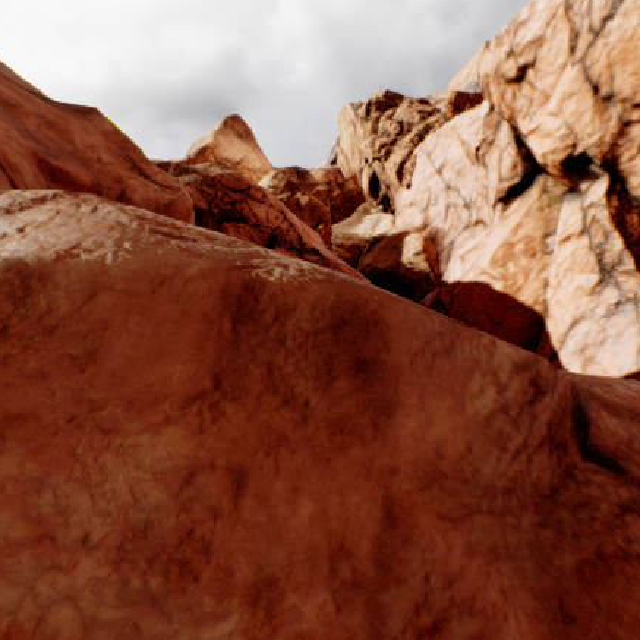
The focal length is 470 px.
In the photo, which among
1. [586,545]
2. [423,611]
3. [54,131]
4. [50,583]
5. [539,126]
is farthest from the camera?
[539,126]

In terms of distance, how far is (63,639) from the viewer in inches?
53.5

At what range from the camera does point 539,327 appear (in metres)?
20.4

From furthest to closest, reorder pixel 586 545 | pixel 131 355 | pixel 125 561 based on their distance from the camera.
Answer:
pixel 586 545 > pixel 131 355 > pixel 125 561

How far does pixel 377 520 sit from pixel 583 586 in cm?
114

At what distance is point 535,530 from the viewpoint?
2.52m

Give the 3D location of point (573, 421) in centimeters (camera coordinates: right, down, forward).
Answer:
(160, 63, 311)

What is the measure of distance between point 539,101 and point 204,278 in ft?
74.0

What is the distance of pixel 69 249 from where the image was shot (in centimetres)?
208

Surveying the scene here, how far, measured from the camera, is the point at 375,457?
7.23 feet

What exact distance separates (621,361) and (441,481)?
1624 centimetres

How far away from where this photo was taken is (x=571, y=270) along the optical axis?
18.5 meters

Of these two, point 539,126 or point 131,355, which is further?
point 539,126

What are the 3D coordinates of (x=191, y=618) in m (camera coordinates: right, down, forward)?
(-0.43, 0.98, 1.59)

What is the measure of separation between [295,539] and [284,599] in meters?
0.20

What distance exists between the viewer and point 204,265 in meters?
2.15

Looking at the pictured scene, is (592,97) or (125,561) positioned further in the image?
(592,97)

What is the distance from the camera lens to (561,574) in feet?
7.95

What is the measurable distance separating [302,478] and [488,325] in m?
21.4

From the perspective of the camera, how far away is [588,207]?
18174 millimetres

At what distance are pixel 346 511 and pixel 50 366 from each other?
133 cm

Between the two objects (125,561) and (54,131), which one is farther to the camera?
(54,131)

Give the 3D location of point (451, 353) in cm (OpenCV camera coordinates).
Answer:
(69, 17, 251)
